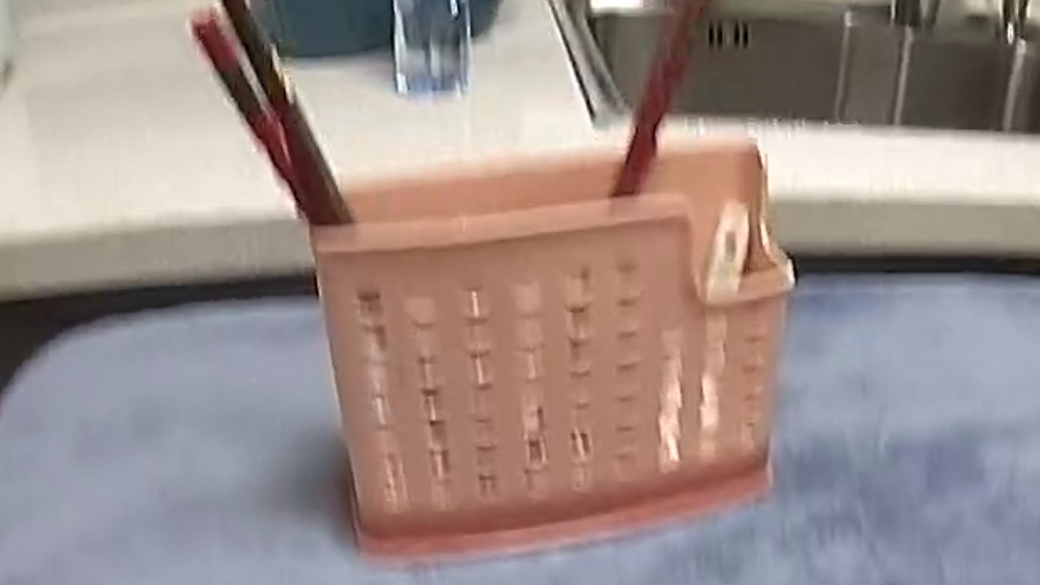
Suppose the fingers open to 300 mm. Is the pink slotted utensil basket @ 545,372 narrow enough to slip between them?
yes

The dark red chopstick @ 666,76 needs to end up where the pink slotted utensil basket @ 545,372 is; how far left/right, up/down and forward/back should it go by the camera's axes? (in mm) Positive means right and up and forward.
(-48, -121, -11)

